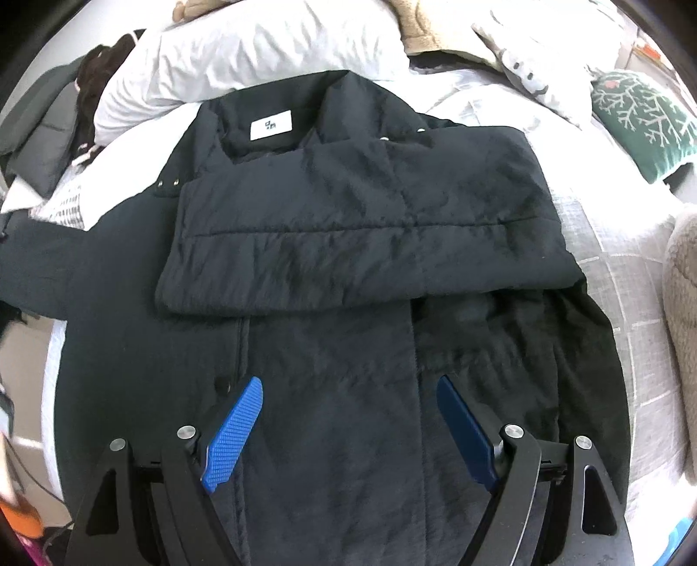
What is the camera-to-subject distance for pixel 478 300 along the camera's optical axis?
0.633 feet

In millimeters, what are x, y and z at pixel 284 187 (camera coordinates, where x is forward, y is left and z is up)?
(223, 59, 104)

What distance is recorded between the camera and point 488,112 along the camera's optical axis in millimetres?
280

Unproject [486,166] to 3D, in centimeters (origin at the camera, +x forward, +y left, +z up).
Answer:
(20.5, -12.9, 12.8)

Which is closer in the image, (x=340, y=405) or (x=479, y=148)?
(x=340, y=405)

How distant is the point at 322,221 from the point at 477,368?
16.0cm

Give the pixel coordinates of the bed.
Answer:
(627,270)

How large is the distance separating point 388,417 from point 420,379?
0.110 ft

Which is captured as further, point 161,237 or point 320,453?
point 161,237

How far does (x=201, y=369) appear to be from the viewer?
0.182m

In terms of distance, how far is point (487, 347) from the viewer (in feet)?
0.577

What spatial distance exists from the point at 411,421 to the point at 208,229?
22.3 cm

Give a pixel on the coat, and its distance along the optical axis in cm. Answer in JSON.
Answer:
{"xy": [331, 392], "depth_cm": 16.2}

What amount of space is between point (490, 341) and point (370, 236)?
11.8cm

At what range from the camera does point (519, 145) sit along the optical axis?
209mm

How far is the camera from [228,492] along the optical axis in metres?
0.136

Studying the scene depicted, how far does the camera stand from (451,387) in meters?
0.097

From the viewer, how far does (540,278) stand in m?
0.169

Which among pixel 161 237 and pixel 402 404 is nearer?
pixel 402 404
